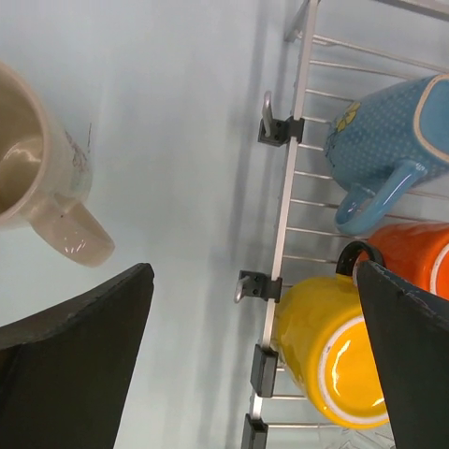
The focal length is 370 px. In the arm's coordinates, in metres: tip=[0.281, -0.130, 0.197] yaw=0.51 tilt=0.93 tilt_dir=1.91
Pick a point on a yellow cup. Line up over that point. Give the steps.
Yellow cup: pixel (321, 332)
Where the gripper would land: (212, 253)
Offset right in the picture ≈ 0.054 m
Offset up in the picture ≈ -0.044 m
Picture right, in the arm's axes = (cos(yaw), sin(yaw)) = (cos(0.51), sin(0.51)) = (0.873, 0.488)
Picture up, in the arm's axes = (-sin(yaw), cos(yaw)) = (-0.488, 0.873)
Move = offset right × picture right + offset up × picture up = 0.054 × (0.873, 0.488) + (-0.044) × (-0.488, 0.873) = (0.069, -0.012) m
Goal = tip + move = (0.281, -0.130) + (0.069, -0.012) = (0.350, -0.142) m
Length of the move = √(0.069² + (-0.012)²) = 0.070 m
Lined up before moving (within 0.02 m)? 0.070 ≥ 0.02, so no
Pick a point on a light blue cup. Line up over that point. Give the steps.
Light blue cup: pixel (412, 131)
Where the gripper would land: (212, 253)
Offset right in the picture ≈ 0.106 m
Offset up in the picture ≈ 0.076 m
Picture right, in the arm's axes = (cos(yaw), sin(yaw)) = (cos(0.51), sin(0.51)) = (0.873, 0.488)
Picture up, in the arm's axes = (-sin(yaw), cos(yaw)) = (-0.488, 0.873)
Move = offset right × picture right + offset up × picture up = 0.106 × (0.873, 0.488) + 0.076 × (-0.488, 0.873) = (0.055, 0.118) m
Goal = tip + move = (0.281, -0.130) + (0.055, 0.118) = (0.336, -0.012) m
Length of the move = √(0.055² + 0.118²) = 0.130 m
Lined up before moving (within 0.02 m)? 0.130 ≥ 0.02, so no
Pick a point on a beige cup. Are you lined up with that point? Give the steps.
Beige cup: pixel (23, 172)
Where the gripper would land: (212, 253)
Offset right in the picture ≈ -0.153 m
Offset up in the picture ≈ 0.068 m
Picture right, in the arm's axes = (cos(yaw), sin(yaw)) = (cos(0.51), sin(0.51)) = (0.873, 0.488)
Picture up, in the arm's axes = (-sin(yaw), cos(yaw)) = (-0.488, 0.873)
Move = offset right × picture right + offset up × picture up = -0.153 × (0.873, 0.488) + 0.068 × (-0.488, 0.873) = (-0.167, -0.015) m
Goal = tip + move = (0.281, -0.130) + (-0.167, -0.015) = (0.114, -0.145) m
Length of the move = √((-0.167)² + (-0.015)²) = 0.168 m
Lined up (within 0.02 m)? 0.168 ≥ 0.02, so no
